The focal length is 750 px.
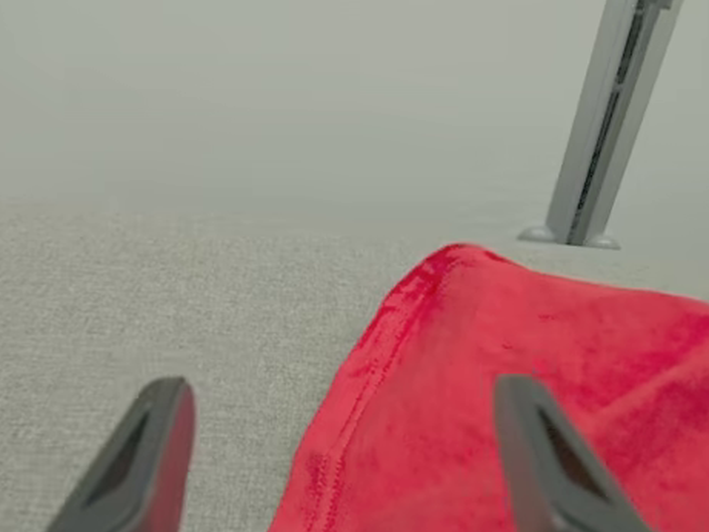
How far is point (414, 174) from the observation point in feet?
2.638

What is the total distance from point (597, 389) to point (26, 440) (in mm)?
192

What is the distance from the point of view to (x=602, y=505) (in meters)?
0.078

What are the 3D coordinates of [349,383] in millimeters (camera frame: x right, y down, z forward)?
(-1, 44, 277)

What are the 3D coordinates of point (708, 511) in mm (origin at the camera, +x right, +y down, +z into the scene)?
(99, 69, 202)

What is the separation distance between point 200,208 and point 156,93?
0.125 metres

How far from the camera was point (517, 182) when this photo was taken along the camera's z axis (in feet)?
2.660

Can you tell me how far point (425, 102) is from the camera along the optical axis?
77.2 cm

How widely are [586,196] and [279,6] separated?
0.375m

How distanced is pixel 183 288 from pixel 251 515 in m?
0.155

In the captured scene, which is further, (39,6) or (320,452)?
(39,6)

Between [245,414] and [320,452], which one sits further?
[245,414]

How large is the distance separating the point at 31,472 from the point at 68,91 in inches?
24.05

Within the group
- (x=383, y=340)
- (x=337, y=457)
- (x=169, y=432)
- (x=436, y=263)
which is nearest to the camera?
(x=169, y=432)

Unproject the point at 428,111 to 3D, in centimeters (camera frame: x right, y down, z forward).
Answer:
(7.6, -15.5, 77.6)

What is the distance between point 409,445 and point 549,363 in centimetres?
5.8

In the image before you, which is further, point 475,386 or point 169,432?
point 475,386

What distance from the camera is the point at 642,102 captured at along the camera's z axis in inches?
30.24

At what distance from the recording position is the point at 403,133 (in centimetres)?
78.4

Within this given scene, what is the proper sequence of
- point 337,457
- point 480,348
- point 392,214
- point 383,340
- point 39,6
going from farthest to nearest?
point 392,214
point 39,6
point 383,340
point 480,348
point 337,457

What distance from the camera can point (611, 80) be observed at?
0.766 metres

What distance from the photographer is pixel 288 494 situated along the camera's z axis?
0.232 meters

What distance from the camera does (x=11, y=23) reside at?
0.740m
